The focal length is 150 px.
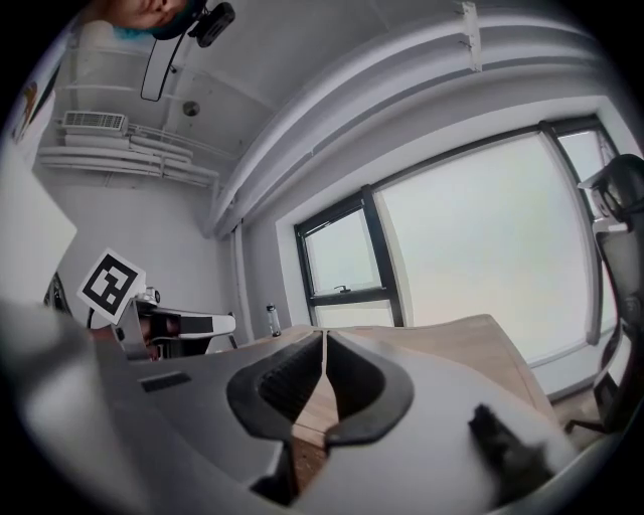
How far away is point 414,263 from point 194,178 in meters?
2.84

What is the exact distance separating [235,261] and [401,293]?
188.8 cm

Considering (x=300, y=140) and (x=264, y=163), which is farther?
(x=264, y=163)

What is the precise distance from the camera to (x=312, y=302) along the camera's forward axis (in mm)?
1636

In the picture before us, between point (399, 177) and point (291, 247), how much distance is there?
126.5cm

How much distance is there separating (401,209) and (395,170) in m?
0.32

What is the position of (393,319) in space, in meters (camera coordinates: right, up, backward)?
(0.526, -0.480, -1.052)

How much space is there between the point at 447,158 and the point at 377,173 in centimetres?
55.9

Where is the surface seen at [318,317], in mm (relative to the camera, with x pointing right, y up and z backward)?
(-71, -682, -1629)

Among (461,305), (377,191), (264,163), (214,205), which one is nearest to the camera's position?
(461,305)

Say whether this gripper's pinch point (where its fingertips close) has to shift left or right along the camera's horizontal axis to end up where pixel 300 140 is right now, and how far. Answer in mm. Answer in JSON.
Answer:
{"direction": "left", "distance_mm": 156}

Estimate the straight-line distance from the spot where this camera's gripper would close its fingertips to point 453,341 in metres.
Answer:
0.67

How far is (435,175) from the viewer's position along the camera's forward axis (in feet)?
3.10

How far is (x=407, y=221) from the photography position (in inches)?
43.47

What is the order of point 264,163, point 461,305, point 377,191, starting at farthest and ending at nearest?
point 377,191 → point 264,163 → point 461,305

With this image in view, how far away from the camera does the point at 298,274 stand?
1.64 m

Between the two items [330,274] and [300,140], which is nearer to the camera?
[300,140]

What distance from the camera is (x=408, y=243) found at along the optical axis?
3.613ft

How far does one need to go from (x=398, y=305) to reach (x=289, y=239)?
1.26 meters

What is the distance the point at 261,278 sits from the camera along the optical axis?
175.7 centimetres

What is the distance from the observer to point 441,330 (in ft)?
1.83

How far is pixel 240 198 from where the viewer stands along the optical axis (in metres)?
1.41

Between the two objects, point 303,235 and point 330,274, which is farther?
point 303,235

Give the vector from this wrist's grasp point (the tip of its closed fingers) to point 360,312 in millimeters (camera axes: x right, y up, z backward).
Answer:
(334, -457, -1213)

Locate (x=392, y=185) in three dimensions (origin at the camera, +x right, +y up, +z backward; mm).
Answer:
(578, 603, -1161)

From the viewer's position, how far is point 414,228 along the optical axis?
1.07 metres

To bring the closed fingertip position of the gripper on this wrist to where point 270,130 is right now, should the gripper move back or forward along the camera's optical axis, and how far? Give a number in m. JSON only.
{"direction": "forward", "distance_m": 0.647}
